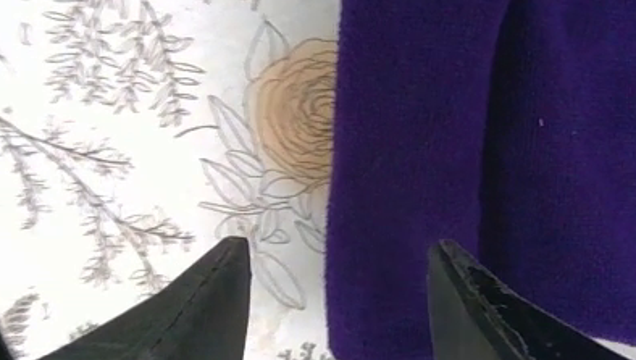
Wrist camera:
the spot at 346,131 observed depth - 0.176 meters
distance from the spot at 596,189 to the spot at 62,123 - 0.143 meters
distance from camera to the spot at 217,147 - 0.191 meters
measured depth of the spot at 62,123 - 0.194 meters
